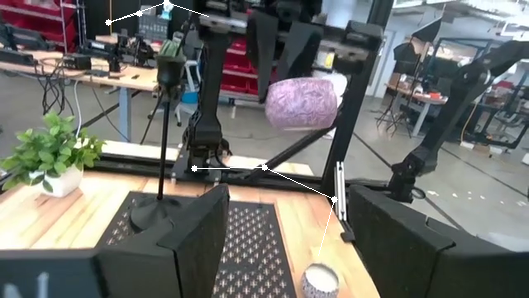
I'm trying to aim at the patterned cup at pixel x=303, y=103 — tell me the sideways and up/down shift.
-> right by 1.9 cm; up by 1.9 cm
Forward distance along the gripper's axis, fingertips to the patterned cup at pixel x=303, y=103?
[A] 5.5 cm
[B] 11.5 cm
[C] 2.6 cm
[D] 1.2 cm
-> B
